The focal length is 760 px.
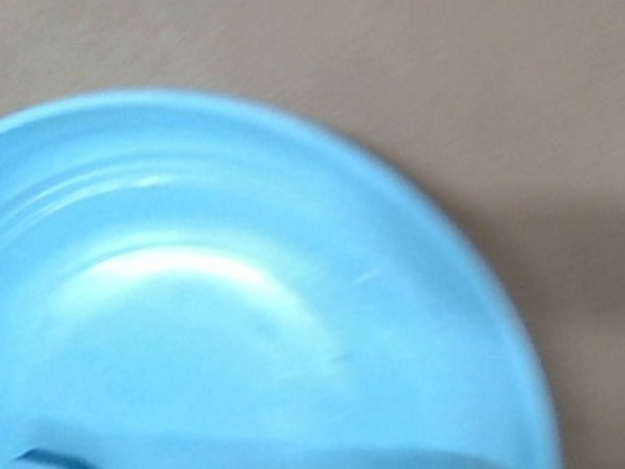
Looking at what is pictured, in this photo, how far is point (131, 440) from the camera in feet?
0.699

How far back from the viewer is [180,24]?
0.208m

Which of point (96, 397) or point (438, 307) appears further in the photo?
point (96, 397)

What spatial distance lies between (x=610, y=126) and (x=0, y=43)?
0.165m

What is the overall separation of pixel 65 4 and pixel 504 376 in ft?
0.498

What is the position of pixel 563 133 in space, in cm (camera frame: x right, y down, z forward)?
(6.4, -2.6, 19.3)

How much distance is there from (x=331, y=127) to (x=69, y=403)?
107 millimetres

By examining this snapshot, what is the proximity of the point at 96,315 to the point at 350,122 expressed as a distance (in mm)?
88

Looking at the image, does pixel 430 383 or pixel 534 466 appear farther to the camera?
pixel 430 383

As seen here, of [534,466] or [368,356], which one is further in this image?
[368,356]

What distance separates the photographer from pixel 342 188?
0.186 m

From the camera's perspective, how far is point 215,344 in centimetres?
20.7

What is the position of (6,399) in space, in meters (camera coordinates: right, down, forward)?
(-0.087, 0.048, 0.218)

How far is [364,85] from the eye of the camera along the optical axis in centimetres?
20.1

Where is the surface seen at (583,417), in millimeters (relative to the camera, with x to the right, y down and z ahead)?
(73, 49, 196)

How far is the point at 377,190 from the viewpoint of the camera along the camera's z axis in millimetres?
178

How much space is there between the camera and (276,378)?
0.205 meters

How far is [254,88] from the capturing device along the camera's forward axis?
0.674 ft

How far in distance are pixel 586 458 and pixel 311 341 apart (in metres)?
0.081

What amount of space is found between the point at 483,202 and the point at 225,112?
70 millimetres

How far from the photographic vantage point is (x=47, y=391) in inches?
8.50
